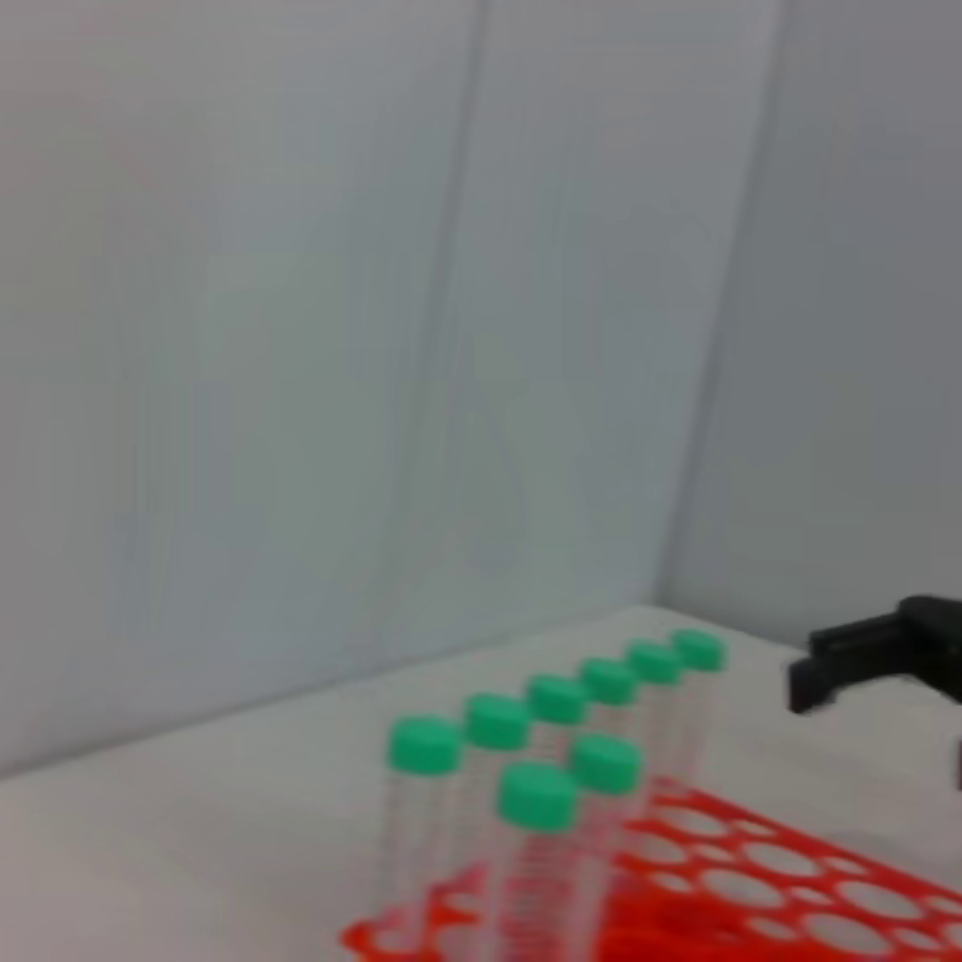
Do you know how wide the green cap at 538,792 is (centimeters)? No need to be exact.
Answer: 2cm.
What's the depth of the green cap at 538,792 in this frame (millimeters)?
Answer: 316mm.
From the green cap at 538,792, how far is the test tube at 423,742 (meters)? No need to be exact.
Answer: 0.04m.
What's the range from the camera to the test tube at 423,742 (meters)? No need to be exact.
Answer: 0.34m.
